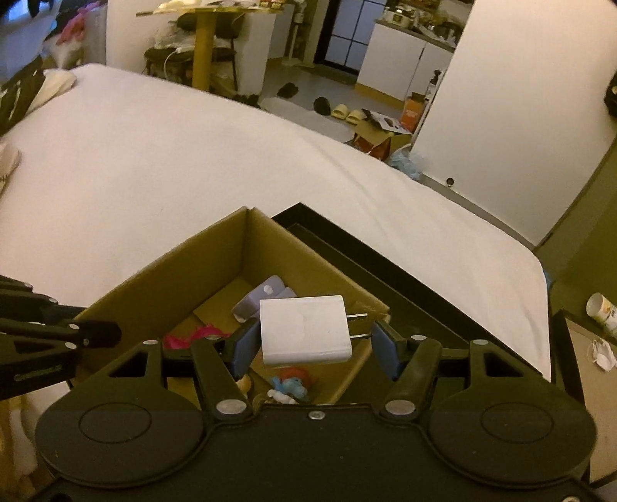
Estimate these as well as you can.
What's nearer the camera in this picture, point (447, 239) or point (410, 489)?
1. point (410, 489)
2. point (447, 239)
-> 1
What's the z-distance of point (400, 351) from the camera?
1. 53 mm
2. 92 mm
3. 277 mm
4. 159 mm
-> 2
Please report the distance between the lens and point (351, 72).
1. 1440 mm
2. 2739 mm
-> 2
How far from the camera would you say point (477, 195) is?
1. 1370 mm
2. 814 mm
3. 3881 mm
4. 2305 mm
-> 1
